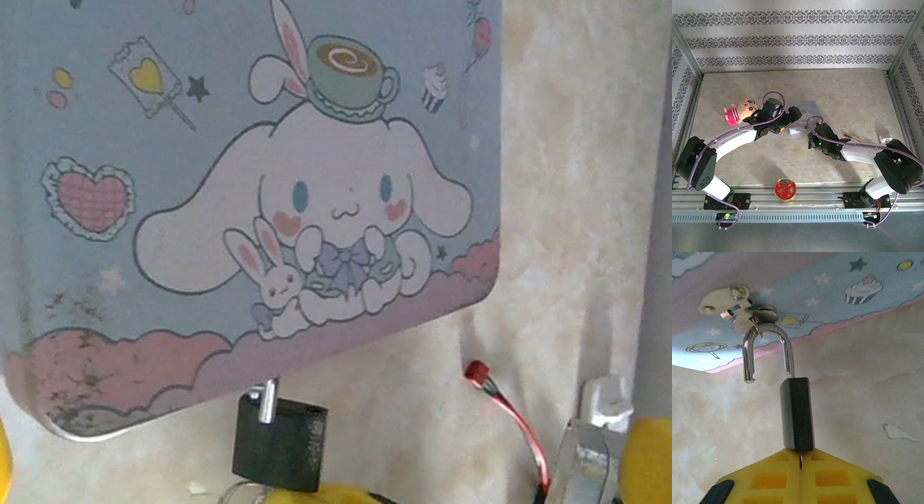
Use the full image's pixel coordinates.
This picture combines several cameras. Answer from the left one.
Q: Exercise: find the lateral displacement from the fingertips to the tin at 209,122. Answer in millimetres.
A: 24 millimetres to the left
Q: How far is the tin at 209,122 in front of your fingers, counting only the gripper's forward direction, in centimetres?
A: 6.8 centimetres
